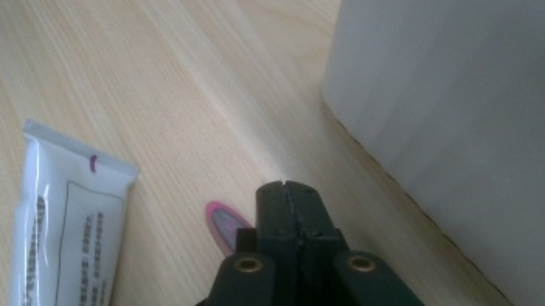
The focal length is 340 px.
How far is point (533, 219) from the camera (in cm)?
9.7
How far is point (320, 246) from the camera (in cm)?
7.5
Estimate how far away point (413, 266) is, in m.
0.13
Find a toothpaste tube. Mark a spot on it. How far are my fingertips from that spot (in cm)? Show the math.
Where the fingertips would meet: at (279, 206), depth ~ 11.2 cm
Toothpaste tube: at (78, 180), depth ~ 11.5 cm
Ahead = object depth - fingertip depth = 11.5 - 11.2 = 0.3 cm
Right of the fingertips ~ -6.8 cm
Down from the fingertips ~ -0.8 cm
Total distance = sqrt(ahead**2 + right**2 + down**2) = sqrt(0.3**2 + (-6.8)**2 + (-0.8)**2) = 6.9 cm
